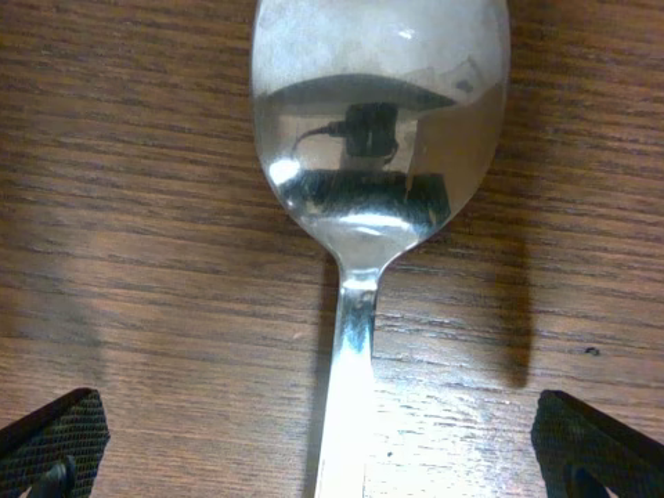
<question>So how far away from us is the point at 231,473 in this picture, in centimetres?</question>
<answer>approximately 11.2 centimetres</answer>
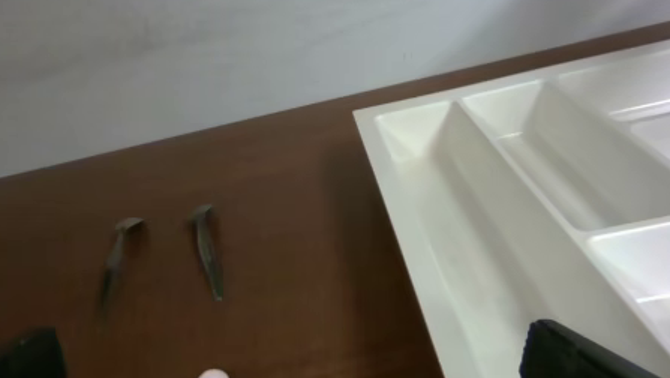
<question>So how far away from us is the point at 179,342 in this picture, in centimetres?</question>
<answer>approximately 32.7 centimetres</answer>
